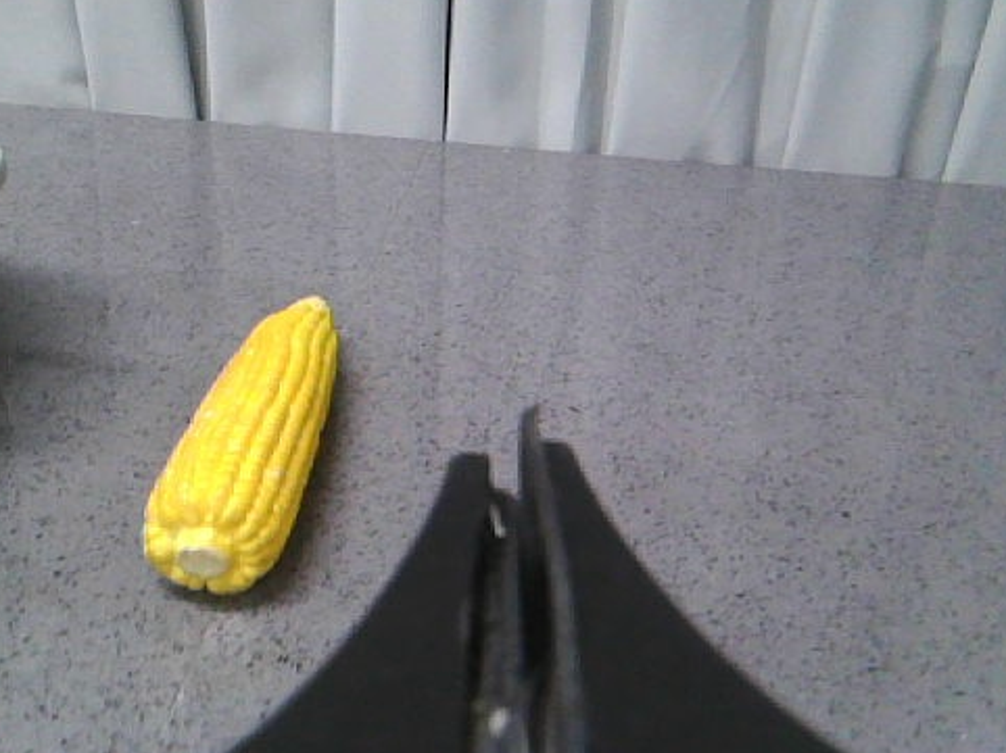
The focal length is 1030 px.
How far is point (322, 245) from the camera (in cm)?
63.5
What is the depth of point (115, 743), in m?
0.313
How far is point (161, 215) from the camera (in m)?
0.661
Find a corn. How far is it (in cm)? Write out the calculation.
Location: (247, 439)
Opposite edges: (194, 413), (312, 472)
Size in the image = sqrt((312 - 194)^2 + (472 - 413)^2) = 132 px
True size: about 5.0 cm
Distance from the camera = focal length * true size / size in the image = 1030 * 5.0 / 132 = 39.0 cm
